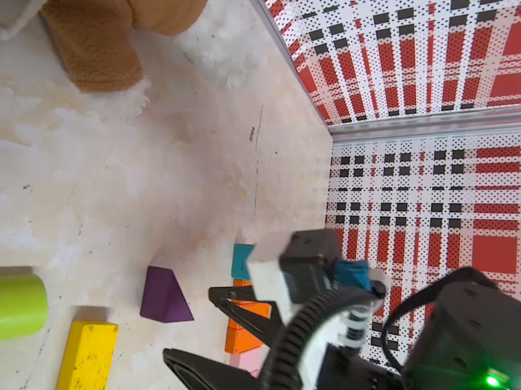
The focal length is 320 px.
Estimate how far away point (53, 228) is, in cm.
20.4
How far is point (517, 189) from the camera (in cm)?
61.5
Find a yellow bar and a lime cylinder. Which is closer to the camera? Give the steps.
Yellow bar: at (82, 374), depth ≈ 21.3 cm
Lime cylinder: at (10, 298), depth ≈ 17.2 cm
Depths: 17.2 < 21.3
Answer: lime cylinder
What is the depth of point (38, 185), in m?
0.194
